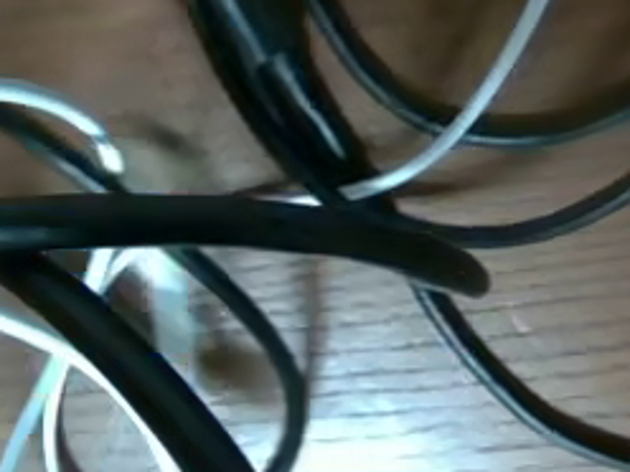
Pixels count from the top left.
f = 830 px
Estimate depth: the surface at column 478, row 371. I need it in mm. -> Somewhere near 179 mm.
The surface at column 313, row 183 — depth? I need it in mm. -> Close to 174 mm.
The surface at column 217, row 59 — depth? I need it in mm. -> Looks like 173 mm.
